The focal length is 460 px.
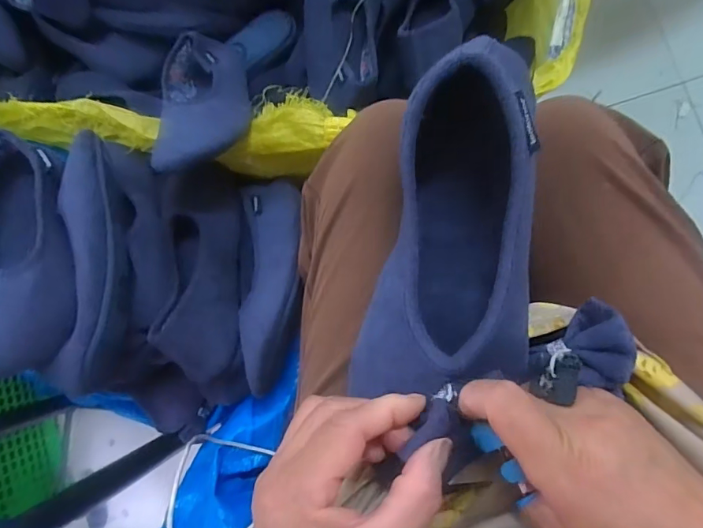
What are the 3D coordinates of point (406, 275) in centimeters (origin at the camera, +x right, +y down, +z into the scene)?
(3.1, 0.6, 25.4)

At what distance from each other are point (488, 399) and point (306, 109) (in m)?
0.34

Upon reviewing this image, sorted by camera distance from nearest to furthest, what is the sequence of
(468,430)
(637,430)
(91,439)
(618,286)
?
(637,430)
(468,430)
(618,286)
(91,439)

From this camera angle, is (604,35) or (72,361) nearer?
(72,361)

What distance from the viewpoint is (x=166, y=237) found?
49.9cm

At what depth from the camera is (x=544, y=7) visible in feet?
1.92

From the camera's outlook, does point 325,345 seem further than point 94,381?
No

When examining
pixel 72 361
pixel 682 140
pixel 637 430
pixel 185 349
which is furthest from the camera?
pixel 682 140

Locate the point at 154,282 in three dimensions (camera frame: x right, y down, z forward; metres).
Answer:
(-0.203, 0.019, 0.468)

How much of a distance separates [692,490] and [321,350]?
209mm

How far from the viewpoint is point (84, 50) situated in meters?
0.70

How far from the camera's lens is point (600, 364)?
254mm

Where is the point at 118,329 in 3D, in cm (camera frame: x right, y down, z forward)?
(-22.1, 6.2, 43.4)

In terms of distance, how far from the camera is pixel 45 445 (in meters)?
0.83

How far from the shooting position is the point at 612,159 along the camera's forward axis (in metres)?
0.31

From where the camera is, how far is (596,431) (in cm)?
19.9

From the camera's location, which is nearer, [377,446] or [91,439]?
[377,446]

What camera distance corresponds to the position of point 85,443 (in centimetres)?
83.0

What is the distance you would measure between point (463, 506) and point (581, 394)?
0.09 meters

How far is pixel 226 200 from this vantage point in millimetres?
516

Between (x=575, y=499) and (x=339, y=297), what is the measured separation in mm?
173

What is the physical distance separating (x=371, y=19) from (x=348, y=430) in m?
0.55

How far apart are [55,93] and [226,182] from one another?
1.245 feet
